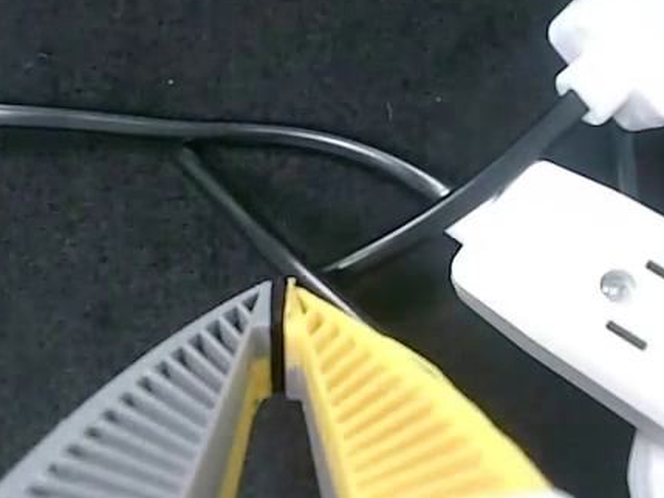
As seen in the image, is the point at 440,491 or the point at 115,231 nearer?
the point at 440,491

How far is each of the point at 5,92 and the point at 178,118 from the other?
0.121 ft

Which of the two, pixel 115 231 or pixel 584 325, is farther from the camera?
pixel 115 231

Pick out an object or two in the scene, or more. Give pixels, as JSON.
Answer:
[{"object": "thin black cable", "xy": [231, 209]}]

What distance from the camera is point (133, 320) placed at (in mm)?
140

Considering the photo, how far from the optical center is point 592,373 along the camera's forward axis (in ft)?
0.37

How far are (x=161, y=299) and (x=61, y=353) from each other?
22mm

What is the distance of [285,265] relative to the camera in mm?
138

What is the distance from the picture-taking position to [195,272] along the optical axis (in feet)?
0.46

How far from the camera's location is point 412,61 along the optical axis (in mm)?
141

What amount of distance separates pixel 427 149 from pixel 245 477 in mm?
73

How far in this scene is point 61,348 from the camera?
0.460 ft

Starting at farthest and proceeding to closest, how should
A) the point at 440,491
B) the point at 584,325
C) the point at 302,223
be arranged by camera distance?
the point at 302,223 > the point at 584,325 > the point at 440,491

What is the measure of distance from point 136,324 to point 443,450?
0.241 ft

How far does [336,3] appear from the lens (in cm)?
14.2

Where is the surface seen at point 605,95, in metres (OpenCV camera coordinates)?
(0.047, -0.026, 0.120)

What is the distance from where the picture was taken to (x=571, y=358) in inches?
4.46

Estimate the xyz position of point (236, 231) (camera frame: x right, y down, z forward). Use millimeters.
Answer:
(-19, -4, 140)
